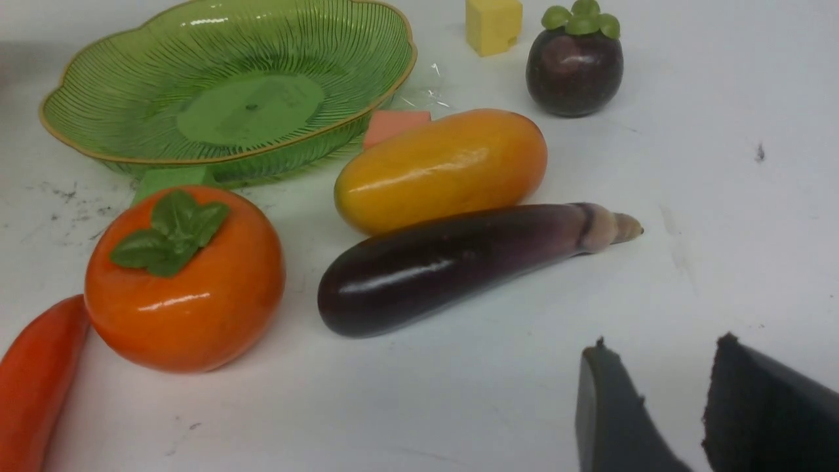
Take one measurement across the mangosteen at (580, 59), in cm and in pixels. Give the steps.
Real span ~ 5.9 cm
Edge pixels: (527, 59), (623, 59)
Span in pixels = 623 - 527 = 96 px
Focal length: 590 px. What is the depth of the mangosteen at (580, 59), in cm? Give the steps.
Distance = focal length * real span / span in pixels = 590 * 5.9 / 96 = 36.3 cm
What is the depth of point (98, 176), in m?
0.39
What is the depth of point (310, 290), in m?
0.30
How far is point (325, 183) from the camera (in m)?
0.37
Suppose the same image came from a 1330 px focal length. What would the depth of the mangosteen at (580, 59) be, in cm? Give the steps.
Distance = focal length * real span / span in pixels = 1330 * 5.9 / 96 = 81.7 cm
